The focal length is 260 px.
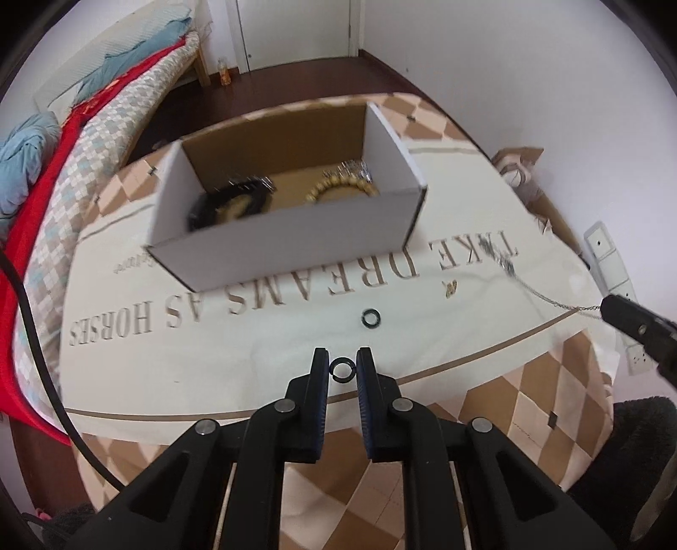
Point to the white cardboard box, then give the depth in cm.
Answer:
(279,237), 15.5 cm

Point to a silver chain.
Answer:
[546,298]

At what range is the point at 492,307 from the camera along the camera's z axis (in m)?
0.188

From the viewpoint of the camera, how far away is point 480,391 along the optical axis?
161mm

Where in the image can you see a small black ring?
(343,368)

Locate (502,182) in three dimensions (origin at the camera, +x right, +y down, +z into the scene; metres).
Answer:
(0.196, -0.126, 0.252)

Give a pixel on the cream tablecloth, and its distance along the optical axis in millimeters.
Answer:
(212, 364), 168 millimeters

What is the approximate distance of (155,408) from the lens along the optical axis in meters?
0.150

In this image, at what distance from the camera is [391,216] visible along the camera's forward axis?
160 millimetres

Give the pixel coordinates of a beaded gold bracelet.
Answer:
(343, 188)

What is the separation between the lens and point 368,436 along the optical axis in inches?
2.87

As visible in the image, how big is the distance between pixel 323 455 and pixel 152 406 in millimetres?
140

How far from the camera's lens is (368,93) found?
3.755 feet

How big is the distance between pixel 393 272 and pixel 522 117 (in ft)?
2.865

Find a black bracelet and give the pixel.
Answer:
[231, 203]

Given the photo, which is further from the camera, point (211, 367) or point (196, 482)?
point (211, 367)

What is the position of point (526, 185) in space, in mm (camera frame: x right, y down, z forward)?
(541, -294, 572)

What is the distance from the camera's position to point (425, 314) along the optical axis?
0.608 ft

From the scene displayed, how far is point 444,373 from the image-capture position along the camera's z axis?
16.8cm

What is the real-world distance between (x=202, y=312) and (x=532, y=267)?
0.989ft

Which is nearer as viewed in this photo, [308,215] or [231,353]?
[308,215]

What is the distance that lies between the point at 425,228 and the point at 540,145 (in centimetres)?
76.4

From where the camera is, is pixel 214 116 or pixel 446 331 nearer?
pixel 446 331
